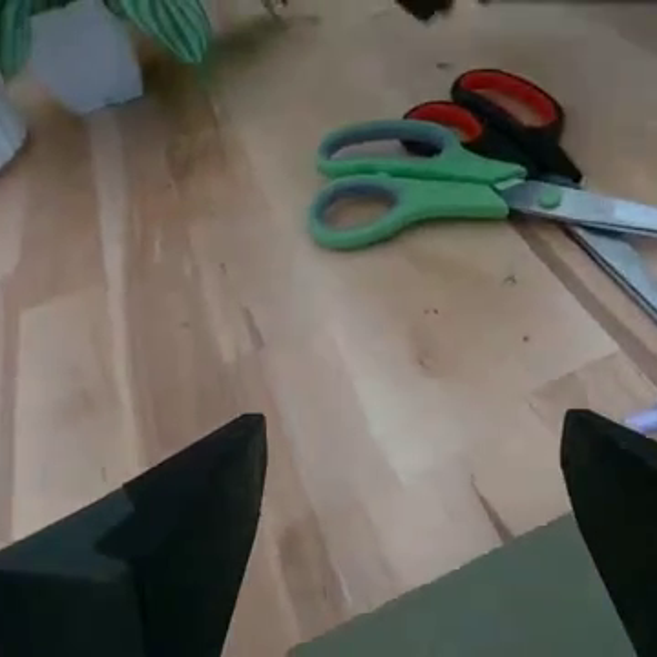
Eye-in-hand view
Q: Compared with the left side of the image, does the right side show less or more of the plant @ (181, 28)?
A: less
Q: Which way could the scissors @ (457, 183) slide in the image and risk hitting the plant, right or left?
A: left
Q: Which of the plant or the scissors leaves more empty space between itself and the top of the image?
A: the scissors
